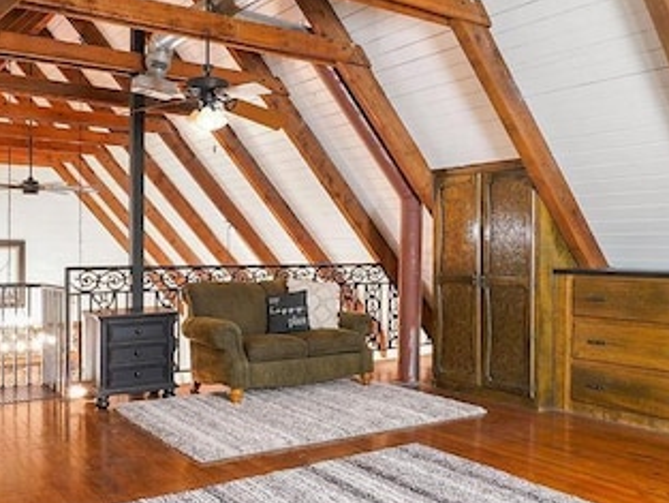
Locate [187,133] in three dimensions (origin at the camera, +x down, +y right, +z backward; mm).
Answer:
(-1395, -1767, -8205)

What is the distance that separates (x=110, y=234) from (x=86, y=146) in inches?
68.6

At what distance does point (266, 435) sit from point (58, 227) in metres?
7.93

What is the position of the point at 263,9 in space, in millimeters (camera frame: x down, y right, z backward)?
(-2132, -633, -6150)

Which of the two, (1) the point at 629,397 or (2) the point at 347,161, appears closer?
(1) the point at 629,397

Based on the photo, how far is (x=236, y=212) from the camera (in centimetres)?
901

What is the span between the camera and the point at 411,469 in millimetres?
3665

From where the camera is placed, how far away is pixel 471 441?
14.2ft

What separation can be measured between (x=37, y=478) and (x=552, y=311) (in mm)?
3688

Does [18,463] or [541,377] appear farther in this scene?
[541,377]

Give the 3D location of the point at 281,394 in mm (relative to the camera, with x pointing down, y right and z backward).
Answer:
(1113, -421, -5340)

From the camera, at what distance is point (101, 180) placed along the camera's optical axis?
1084cm

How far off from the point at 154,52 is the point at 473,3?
247 centimetres

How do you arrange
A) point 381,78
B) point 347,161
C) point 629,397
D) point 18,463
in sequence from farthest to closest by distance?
1. point 347,161
2. point 381,78
3. point 629,397
4. point 18,463

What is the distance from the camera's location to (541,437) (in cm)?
447

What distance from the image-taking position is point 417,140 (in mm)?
5911

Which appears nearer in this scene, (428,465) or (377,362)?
(428,465)

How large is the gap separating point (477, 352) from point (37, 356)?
314 inches

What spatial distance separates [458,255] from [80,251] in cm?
748

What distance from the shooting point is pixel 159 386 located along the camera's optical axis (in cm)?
518

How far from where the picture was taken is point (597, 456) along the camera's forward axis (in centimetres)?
407

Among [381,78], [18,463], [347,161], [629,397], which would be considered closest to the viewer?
[18,463]

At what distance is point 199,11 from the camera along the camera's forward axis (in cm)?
472
